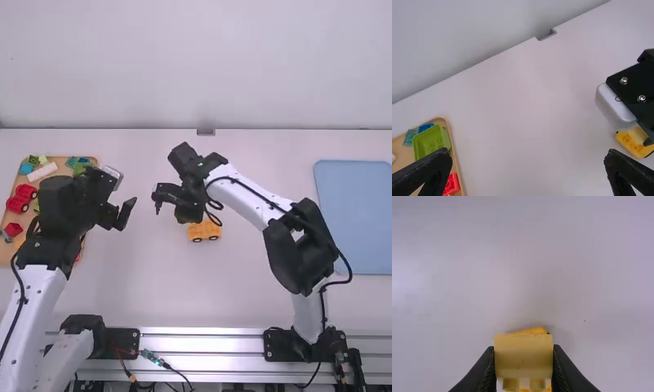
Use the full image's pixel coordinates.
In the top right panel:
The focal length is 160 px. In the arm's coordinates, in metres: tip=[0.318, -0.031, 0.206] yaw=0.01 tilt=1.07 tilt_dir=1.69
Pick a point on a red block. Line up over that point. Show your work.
Red block: pixel (451, 185)
Going straight down, the gripper lands at: (554, 191)
Offset right in the picture ≈ -0.188 m
Offset up in the picture ≈ 0.011 m
Picture right, in the arm's axes = (cos(yaw), sin(yaw)) = (cos(0.01), sin(0.01)) = (1.000, 0.010)
Picture up, in the arm's axes = (-sin(yaw), cos(yaw)) = (-0.010, 1.000)
Move = offset right × picture right + offset up × picture up = -0.188 × (1.000, 0.010) + 0.011 × (-0.010, 1.000) = (-0.188, 0.009) m
New position = tip + move = (0.318, -0.031) + (-0.188, 0.009) = (0.130, -0.022) m
Distance to move = √((-0.188)² + 0.009²) = 0.188 m
Lined up already (within 0.02 m)? 0.188 ≥ 0.02, so no
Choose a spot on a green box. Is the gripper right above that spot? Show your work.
Green box: pixel (432, 141)
Going straight down, the gripper lands at: (554, 191)
Offset right in the picture ≈ -0.256 m
Offset up in the picture ≈ 0.098 m
Picture right, in the arm's axes = (cos(yaw), sin(yaw)) = (cos(0.01), sin(0.01)) = (1.000, 0.010)
Picture up, in the arm's axes = (-sin(yaw), cos(yaw)) = (-0.010, 1.000)
Move = offset right × picture right + offset up × picture up = -0.256 × (1.000, 0.010) + 0.098 × (-0.010, 1.000) = (-0.257, 0.095) m
New position = tip + move = (0.318, -0.031) + (-0.257, 0.095) = (0.061, 0.064) m
Distance to move = √((-0.257)² + 0.095²) = 0.274 m
Lined up (within 0.02 m)? 0.274 ≥ 0.02, so no
